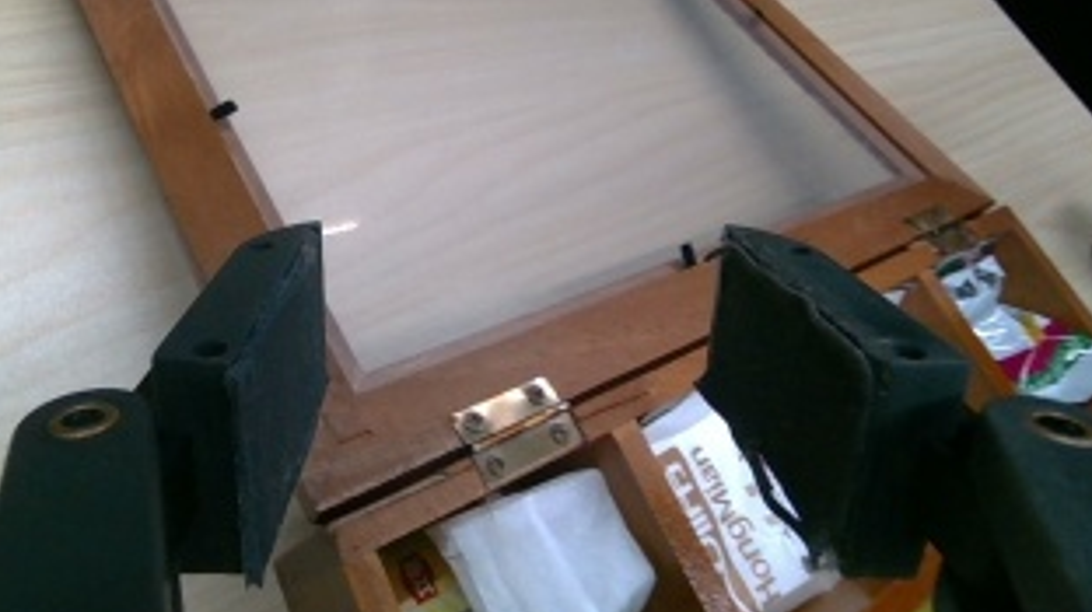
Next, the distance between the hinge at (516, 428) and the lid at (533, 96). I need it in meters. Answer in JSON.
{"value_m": 0.151}
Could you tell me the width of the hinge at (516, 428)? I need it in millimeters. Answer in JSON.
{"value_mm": 16}
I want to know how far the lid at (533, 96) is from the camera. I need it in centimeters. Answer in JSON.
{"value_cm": 27.2}
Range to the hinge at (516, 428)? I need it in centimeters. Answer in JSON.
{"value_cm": 15.0}
